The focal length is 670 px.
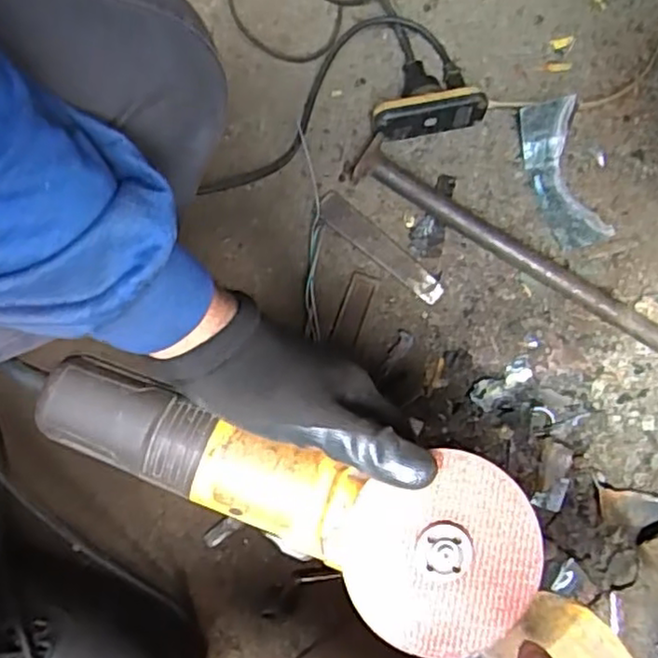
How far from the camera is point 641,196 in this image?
667 millimetres

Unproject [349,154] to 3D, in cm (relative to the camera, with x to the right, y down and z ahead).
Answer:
(2.0, -17.6, 67.2)

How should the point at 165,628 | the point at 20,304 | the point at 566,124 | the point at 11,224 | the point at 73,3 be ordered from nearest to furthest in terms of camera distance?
the point at 11,224 → the point at 20,304 → the point at 73,3 → the point at 165,628 → the point at 566,124

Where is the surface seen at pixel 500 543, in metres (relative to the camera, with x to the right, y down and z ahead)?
(0.090, 0.113, 0.353)

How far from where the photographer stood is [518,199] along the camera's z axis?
0.669 m

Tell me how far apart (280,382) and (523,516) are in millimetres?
148

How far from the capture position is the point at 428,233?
25.77 inches

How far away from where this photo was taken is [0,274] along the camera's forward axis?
283mm

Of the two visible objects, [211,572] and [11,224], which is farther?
[211,572]

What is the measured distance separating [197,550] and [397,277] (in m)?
0.308

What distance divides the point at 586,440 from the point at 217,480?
0.380 metres

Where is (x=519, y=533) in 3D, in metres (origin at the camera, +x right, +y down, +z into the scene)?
(0.101, 0.109, 0.355)

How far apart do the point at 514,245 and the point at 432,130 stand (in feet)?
0.481

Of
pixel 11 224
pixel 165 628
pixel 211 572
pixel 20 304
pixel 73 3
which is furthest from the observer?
pixel 211 572

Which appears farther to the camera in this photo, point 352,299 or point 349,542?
point 352,299

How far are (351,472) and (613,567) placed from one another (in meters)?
0.353

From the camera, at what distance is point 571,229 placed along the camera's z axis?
0.648 metres

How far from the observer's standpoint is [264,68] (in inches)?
27.24

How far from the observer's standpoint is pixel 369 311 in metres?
0.641

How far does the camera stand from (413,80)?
666mm

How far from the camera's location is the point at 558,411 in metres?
0.615

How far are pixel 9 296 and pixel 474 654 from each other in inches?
11.26

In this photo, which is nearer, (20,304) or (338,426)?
(20,304)
